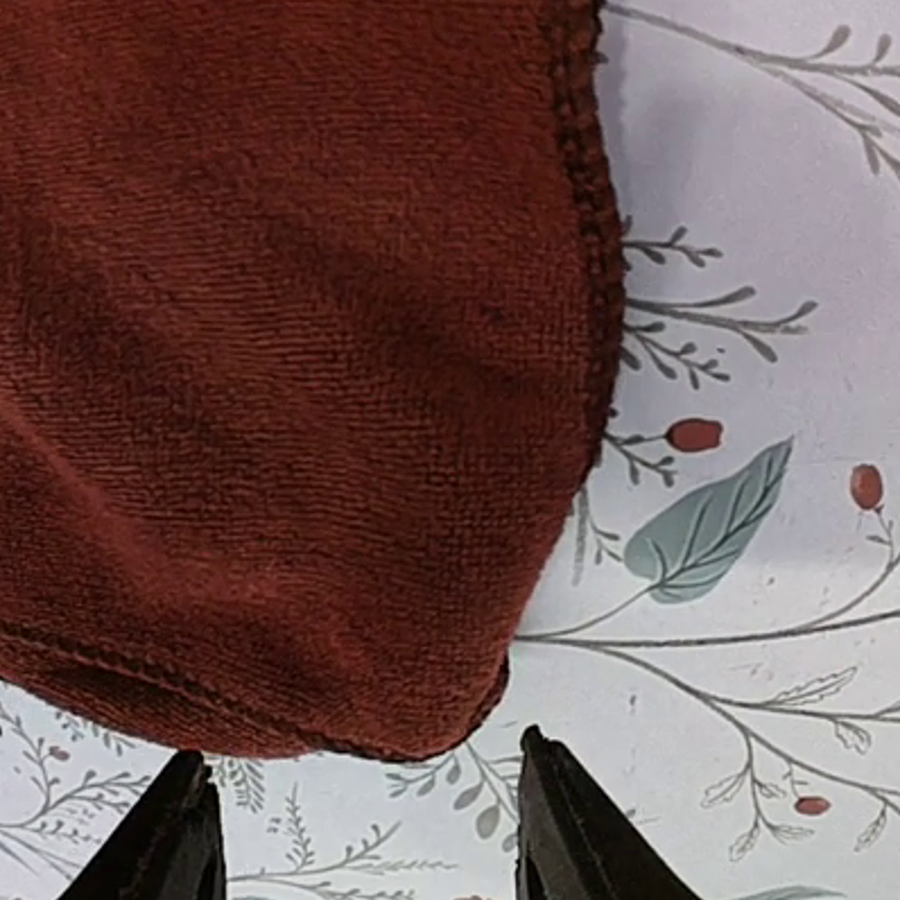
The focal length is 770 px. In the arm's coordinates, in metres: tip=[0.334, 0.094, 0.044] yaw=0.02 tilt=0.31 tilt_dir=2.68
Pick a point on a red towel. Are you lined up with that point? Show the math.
Red towel: pixel (125, 292)
Going straight down, the gripper lands at: (416, 653)
Error right in the image ~ -0.048 m
Error up in the image ~ 0.058 m
Image right, in the arm's axes = (cos(yaw), sin(yaw)) = (cos(0.02), sin(0.02)) = (1.000, 0.020)
Image up, in the arm's axes = (-sin(yaw), cos(yaw)) = (-0.020, 1.000)
Move = error right * image right + error up * image up = -0.048 * (1.000, 0.020) + 0.058 * (-0.020, 1.000) = (-0.049, 0.057) m
Target = tip + move = (0.334, 0.094) + (-0.049, 0.057) = (0.285, 0.151) m
Distance to move = sqrt((-0.049)**2 + 0.057**2) = 0.075 m
Lined up (within 0.02 m)? 0.075 >= 0.02, so no
